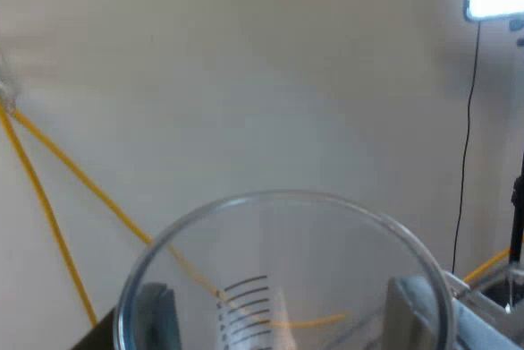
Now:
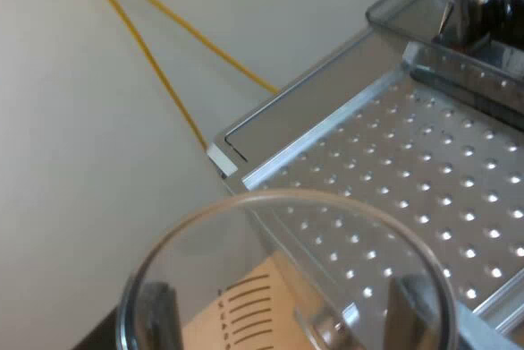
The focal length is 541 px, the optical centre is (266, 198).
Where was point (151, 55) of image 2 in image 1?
[62, 226]
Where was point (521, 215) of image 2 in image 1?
out of view
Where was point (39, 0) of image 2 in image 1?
out of view
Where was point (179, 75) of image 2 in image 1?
[91, 251]
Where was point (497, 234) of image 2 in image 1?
out of view
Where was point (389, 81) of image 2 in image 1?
out of view
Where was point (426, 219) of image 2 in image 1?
out of view
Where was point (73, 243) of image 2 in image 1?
out of view
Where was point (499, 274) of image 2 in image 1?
out of view
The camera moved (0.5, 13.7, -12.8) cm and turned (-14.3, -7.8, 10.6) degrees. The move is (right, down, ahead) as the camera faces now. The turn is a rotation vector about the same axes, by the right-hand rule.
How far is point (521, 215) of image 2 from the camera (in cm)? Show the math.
Same point in image 1: out of view, so can't triangulate
Estimated depth ≈ 28.8 cm
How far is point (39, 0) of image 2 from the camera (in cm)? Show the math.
Same point in image 1: out of view, so can't triangulate
Estimated depth ≈ 88.2 cm
